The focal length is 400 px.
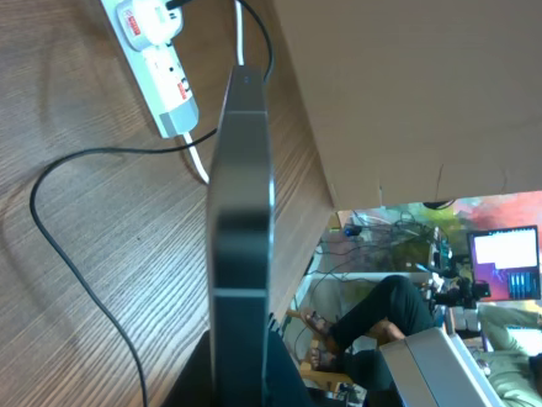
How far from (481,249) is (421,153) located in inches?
72.05

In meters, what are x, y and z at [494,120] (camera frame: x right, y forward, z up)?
(0.386, 0.719, 0.144)

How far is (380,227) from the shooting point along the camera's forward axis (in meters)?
2.69

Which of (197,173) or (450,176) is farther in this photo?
(450,176)

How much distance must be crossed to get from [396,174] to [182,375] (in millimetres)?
832

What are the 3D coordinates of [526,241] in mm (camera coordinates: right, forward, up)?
(1396, 2274, -207)

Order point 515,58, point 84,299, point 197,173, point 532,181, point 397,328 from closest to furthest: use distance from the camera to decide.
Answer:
point 84,299 < point 197,173 < point 515,58 < point 532,181 < point 397,328

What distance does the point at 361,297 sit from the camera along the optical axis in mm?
2493

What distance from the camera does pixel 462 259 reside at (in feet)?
7.95

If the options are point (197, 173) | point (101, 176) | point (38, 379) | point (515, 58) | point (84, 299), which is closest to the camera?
point (38, 379)

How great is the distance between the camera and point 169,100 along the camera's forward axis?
44.5 cm

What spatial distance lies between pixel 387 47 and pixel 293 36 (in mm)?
175

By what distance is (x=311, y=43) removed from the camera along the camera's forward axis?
76.9 cm

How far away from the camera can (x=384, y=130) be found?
80.5cm

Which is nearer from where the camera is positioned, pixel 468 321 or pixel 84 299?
pixel 84 299

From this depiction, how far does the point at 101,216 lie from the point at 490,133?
672mm

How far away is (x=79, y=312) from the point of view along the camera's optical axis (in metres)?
0.35

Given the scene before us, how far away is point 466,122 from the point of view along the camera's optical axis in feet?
2.43

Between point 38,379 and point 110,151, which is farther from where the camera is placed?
point 110,151

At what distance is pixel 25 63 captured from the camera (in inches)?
12.82

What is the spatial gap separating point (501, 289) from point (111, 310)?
8.343ft

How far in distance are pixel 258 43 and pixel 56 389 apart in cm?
58.8

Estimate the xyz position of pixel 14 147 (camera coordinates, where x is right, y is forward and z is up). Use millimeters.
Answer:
(-210, 311, 46)
